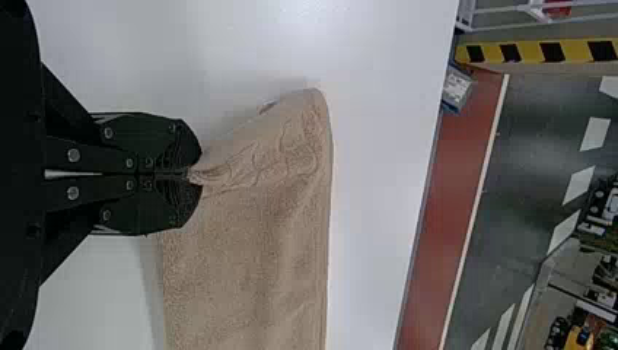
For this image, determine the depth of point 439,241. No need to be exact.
8 feet
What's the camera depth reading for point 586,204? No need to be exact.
23 feet
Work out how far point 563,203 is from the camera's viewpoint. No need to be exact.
17 feet
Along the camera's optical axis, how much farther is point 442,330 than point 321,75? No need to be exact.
9 feet
